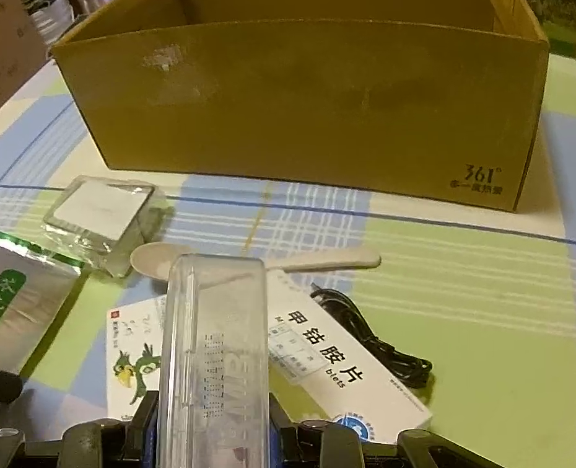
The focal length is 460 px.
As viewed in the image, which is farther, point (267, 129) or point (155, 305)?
point (267, 129)

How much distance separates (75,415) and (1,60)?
1.239m

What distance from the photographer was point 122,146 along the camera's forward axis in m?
0.359

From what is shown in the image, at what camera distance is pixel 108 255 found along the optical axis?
0.942ft

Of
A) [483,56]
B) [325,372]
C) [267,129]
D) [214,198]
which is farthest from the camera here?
[214,198]

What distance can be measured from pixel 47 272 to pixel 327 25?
224 mm

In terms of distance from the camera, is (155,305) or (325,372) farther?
(155,305)

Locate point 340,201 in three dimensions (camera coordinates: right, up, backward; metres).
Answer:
(0.037, 0.023, -0.325)

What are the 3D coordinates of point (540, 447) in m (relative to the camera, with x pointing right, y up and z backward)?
(0.133, -0.100, -0.191)

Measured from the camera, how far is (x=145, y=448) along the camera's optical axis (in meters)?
0.091

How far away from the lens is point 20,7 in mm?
1140

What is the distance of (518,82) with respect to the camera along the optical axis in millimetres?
230

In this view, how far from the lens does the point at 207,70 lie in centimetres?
28.4

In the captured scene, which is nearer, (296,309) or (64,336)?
(296,309)

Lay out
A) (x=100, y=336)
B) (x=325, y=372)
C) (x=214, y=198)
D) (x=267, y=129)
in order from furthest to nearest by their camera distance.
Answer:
1. (x=214, y=198)
2. (x=267, y=129)
3. (x=100, y=336)
4. (x=325, y=372)

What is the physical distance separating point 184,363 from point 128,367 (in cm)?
12.6

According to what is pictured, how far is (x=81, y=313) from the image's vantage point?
27.9 cm

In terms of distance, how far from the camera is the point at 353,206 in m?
0.320

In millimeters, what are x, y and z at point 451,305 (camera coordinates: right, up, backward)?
(97, -39, -257)

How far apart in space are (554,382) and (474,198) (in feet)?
0.440

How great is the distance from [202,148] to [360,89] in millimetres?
132

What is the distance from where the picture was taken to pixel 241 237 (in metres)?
0.313

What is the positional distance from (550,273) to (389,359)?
13.1cm
